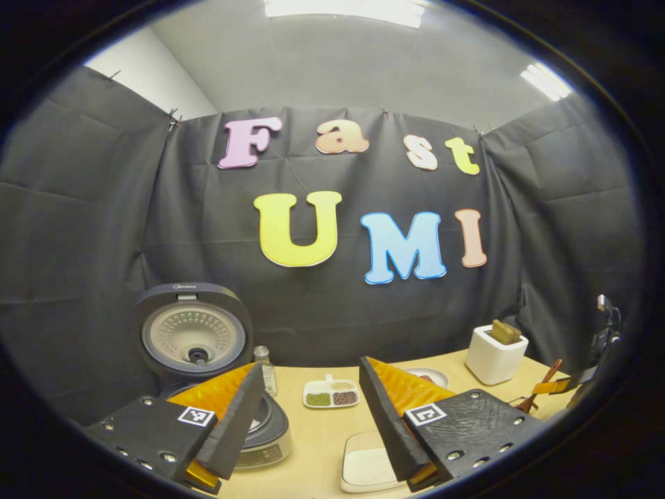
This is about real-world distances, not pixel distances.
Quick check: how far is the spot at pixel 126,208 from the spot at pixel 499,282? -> Estimated: 183.2 cm.
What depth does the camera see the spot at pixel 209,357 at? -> I'd say 36.5 cm.
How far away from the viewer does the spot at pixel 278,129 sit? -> It's roughly 95.8 cm from the lens.
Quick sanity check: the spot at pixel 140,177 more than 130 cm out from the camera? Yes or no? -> no
